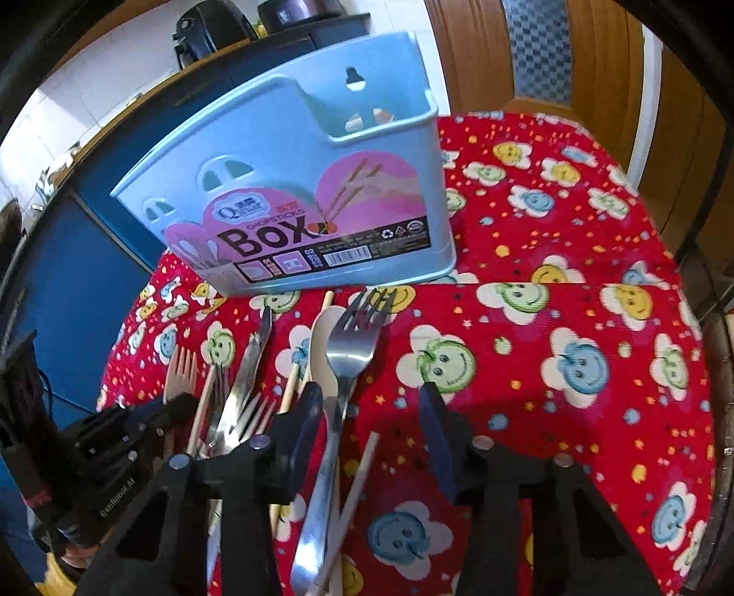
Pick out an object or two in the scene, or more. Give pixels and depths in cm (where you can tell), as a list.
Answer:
- steel fork (353, 348): 13.8 cm
- wooden door (573, 55)
- cream spoon (323, 339): 15.5 cm
- box (298, 183): 11.4 cm
- cream fork (180, 371): 17.4 cm
- chopstick (358, 477): 11.3 cm

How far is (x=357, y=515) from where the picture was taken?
0.369 feet

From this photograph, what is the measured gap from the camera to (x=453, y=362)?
0.13 m

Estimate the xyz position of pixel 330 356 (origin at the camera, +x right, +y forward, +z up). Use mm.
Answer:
(-19, 141, -19)

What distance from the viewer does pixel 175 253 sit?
0.533 feet

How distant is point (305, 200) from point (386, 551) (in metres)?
0.17

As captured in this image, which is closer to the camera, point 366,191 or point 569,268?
point 366,191

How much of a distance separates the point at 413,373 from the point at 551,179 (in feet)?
0.69

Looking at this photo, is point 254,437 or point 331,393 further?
point 331,393

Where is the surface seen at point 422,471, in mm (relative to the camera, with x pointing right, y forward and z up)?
(25, 115, -71)

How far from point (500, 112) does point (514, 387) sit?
310mm

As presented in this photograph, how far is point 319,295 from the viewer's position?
17.7cm

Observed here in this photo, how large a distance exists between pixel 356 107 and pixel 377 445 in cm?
18.5

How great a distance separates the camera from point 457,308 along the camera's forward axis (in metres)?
0.14

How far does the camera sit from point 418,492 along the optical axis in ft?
0.36

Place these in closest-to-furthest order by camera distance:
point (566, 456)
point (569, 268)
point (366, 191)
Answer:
point (566, 456) < point (366, 191) < point (569, 268)

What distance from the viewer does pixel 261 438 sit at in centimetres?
7.9

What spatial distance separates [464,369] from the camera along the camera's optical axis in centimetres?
12.9
